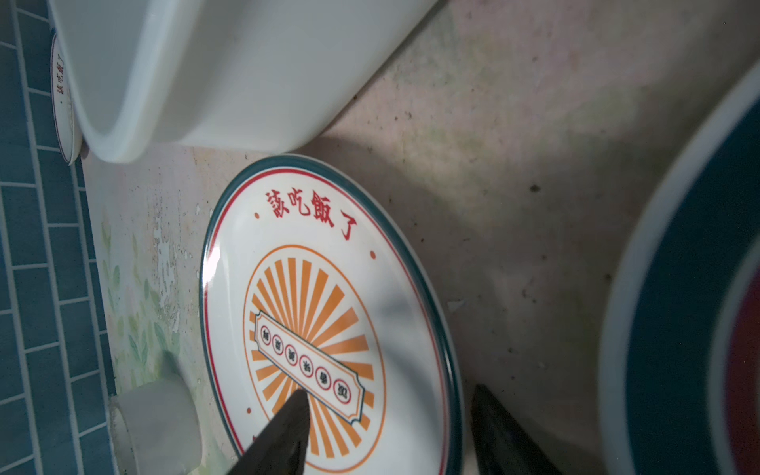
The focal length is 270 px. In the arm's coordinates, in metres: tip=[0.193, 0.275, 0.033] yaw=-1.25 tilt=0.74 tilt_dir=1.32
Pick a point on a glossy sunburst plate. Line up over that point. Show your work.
Glossy sunburst plate: at (323, 315)
Going straight down, the gripper lands at: (403, 384)
Gap right in the picture ≈ -0.045 m
Gap up in the picture ≈ 0.017 m
Picture right, in the arm's axes = (cos(yaw), sin(yaw)) = (cos(-1.25), sin(-1.25)) = (0.315, -0.949)
Picture up, in the arm's axes = (-sin(yaw), cos(yaw)) = (0.949, 0.315)
Move = gap right × picture right + gap up × picture up = -0.045 × (0.315, -0.949) + 0.017 × (0.949, 0.315) = (0.002, 0.048) m
Goal = tip + move = (0.193, 0.275) + (0.002, 0.048) = (0.195, 0.323) m
Length of the move = √(0.002² + 0.048²) = 0.048 m
Lined up to begin with (within 0.02 m)? 0.048 ≥ 0.02, so no
